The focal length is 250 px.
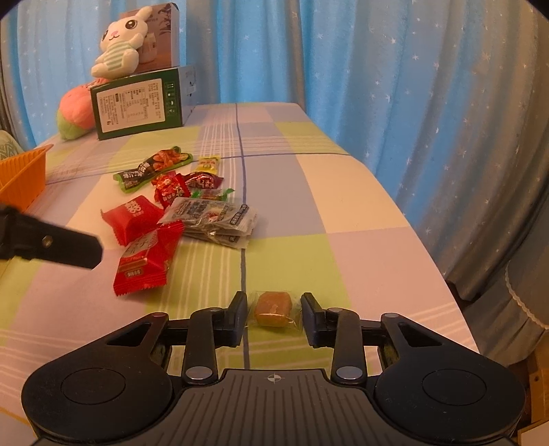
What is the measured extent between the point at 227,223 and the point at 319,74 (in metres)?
0.665

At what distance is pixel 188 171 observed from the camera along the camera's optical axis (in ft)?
1.048

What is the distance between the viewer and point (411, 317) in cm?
16.5

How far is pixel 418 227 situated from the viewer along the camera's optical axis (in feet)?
3.154

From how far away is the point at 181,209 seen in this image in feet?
0.733

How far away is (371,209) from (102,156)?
0.446 meters

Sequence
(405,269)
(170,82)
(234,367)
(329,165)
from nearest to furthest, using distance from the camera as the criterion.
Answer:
(234,367)
(405,269)
(329,165)
(170,82)

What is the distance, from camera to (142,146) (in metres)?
0.394

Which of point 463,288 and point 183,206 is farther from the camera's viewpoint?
point 463,288

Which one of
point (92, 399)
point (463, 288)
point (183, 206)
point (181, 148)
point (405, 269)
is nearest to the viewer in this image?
point (92, 399)

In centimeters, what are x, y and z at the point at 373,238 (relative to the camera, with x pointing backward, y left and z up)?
(-23.2, -9.5, -0.1)

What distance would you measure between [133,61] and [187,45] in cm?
26.8

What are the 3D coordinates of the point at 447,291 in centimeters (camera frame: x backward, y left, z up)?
(-18.0, -14.9, -4.6)

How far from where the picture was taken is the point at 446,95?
58.3 cm

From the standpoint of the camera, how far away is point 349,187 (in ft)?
0.983

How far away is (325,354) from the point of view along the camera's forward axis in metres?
0.147

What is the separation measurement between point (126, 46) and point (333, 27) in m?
0.548

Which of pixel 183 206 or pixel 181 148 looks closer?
pixel 183 206

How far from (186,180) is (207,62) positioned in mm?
545

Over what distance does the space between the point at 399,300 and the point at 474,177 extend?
84.9 centimetres

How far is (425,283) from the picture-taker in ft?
0.619

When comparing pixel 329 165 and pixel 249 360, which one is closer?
pixel 249 360

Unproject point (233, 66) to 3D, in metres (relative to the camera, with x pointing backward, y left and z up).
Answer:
(-0.670, 0.126, 0.538)
